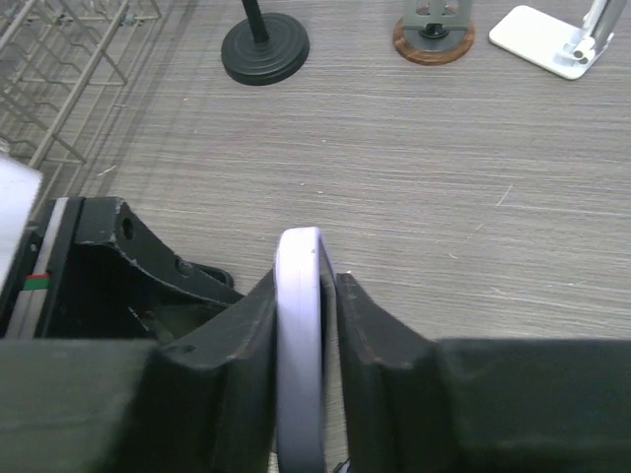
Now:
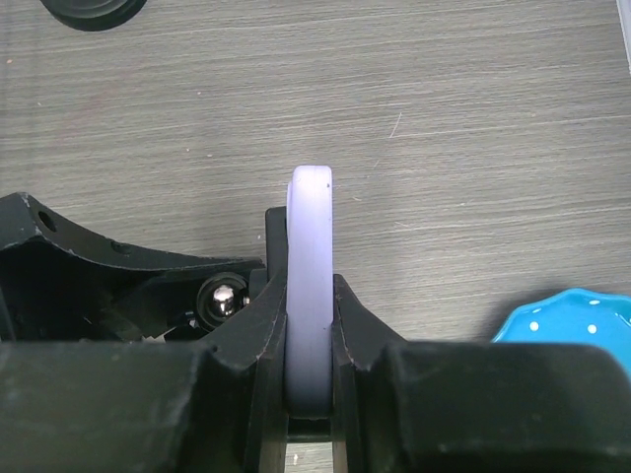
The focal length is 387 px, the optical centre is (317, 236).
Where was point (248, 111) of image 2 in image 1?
[363, 162]
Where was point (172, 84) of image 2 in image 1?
[302, 130]
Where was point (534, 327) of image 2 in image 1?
out of view
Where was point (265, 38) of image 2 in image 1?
[391, 106]
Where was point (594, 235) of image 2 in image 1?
out of view
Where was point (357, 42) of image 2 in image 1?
[476, 119]
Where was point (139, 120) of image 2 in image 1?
[268, 154]
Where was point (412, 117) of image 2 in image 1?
[523, 191]
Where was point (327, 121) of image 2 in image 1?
[436, 181]
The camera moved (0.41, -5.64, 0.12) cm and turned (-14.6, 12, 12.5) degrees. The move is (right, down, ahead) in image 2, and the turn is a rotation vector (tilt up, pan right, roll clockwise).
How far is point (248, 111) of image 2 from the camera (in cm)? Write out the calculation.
In image 1: (363, 162)
Lens distortion: small
Without the rotation = (363, 162) rotated by (14.6, -12, -12.5) degrees = (252, 52)
Shift in y = 52 - 111 = -59 px
Pixels from centre = 52 - 236 = -184 px
Depth = (focal length * move down - pixels from centre * move ahead) / shift = (387 * (-5.64) - (-184) * 0.12) / (-59) = (-2182.68 - (-22.08)) / (-59) = -2160.6 / (-59) = 36.6 cm
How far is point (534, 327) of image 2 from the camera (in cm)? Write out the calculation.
In image 1: out of view, so can't triangulate
Estimated depth ≈ 33.0 cm
